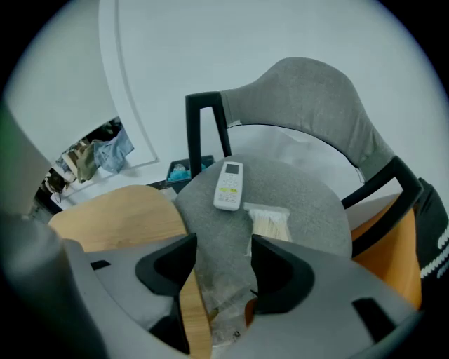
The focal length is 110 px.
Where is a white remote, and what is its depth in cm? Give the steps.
Position in the image: (228, 186)
Edge pixels: (216, 184), (242, 187)
Span in the image = √((242 - 216)² + (187 - 184)²) = 26 px
Real span ≈ 5.5 cm
Distance from the camera = focal length × real span / span in the image = 110 × 5.5 / 26 = 23.3 cm
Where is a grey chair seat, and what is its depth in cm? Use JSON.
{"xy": [309, 204], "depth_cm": 21.0}
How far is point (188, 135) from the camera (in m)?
0.24
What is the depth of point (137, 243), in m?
0.15
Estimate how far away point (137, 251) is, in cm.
4.8
